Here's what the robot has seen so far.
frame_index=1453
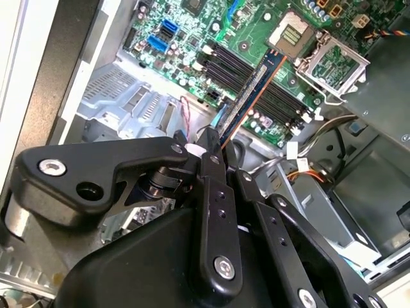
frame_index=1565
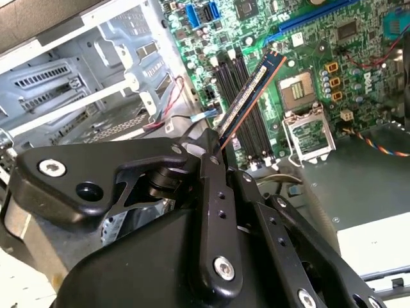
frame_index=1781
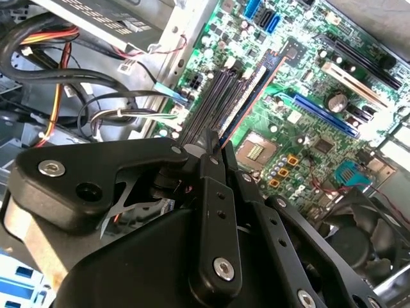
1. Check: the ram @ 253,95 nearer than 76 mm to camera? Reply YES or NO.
NO
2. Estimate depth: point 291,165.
314 mm
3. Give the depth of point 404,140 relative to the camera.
283 mm
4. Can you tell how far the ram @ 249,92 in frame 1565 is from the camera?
137 mm
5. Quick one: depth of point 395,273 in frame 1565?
258 mm
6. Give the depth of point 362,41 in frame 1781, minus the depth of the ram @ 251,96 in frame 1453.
117 mm
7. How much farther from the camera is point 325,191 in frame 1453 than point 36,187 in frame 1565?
256 mm
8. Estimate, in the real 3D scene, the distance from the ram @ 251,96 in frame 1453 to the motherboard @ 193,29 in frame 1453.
191 mm
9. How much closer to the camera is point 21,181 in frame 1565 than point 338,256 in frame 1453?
30 mm
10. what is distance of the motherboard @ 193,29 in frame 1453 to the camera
285 mm
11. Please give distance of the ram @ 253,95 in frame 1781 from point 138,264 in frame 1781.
107 mm
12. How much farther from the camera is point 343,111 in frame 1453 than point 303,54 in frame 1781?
76 mm
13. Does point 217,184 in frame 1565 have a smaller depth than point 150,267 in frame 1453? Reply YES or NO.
NO
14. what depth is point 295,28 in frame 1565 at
284 mm
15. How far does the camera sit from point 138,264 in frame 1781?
61 mm
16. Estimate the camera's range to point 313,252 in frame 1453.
94 mm
